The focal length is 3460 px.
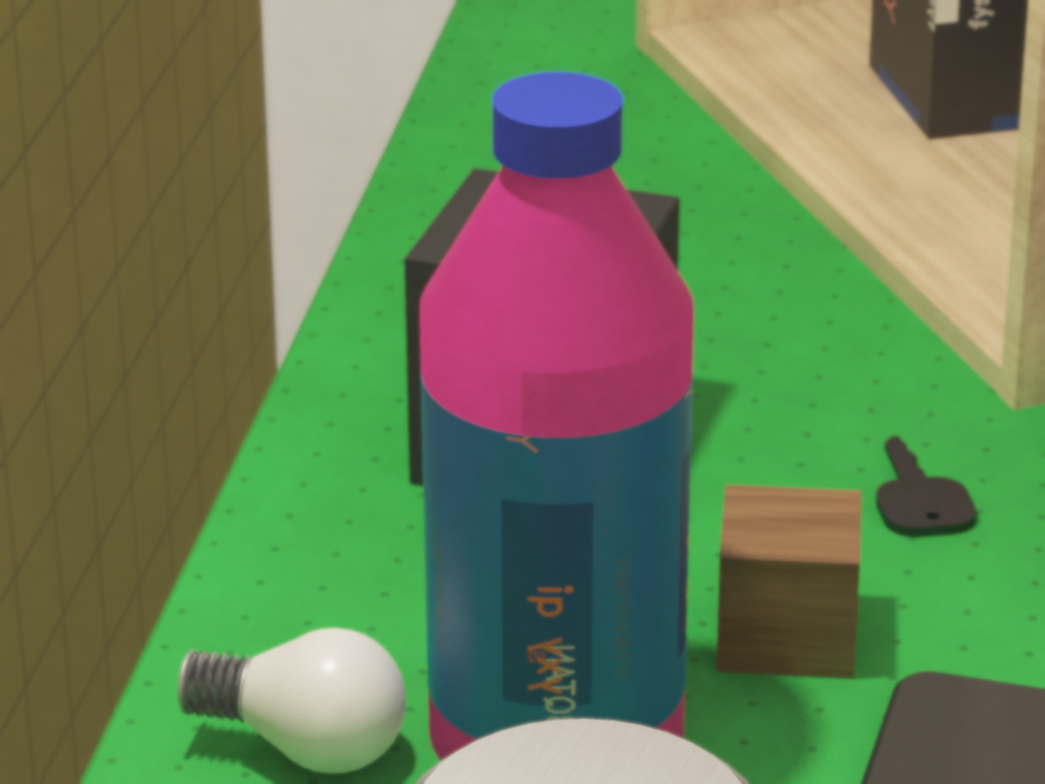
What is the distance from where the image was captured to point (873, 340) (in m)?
1.059

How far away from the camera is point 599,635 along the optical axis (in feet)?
2.726

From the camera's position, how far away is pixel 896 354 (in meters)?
1.052

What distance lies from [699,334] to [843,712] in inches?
8.01

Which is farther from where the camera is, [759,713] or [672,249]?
[672,249]

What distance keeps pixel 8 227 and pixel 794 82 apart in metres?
0.284

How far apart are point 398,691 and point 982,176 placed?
365 mm

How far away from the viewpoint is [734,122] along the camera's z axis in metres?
1.181

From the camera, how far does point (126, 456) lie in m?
1.255

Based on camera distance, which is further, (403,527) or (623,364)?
(403,527)

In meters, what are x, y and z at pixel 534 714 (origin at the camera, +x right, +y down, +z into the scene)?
(0.003, 0.078, 0.841)

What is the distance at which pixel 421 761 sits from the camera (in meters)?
0.870

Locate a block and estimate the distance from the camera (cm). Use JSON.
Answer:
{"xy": [789, 581], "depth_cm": 88.8}

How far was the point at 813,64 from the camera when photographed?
1.214 m

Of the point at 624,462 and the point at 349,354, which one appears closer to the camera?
the point at 624,462

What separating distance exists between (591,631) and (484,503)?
0.042m

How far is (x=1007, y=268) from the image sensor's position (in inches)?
42.52

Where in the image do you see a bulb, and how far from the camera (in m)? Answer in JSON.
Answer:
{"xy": [305, 697], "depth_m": 0.845}

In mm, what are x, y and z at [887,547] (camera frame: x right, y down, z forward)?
(101, 43, 956)
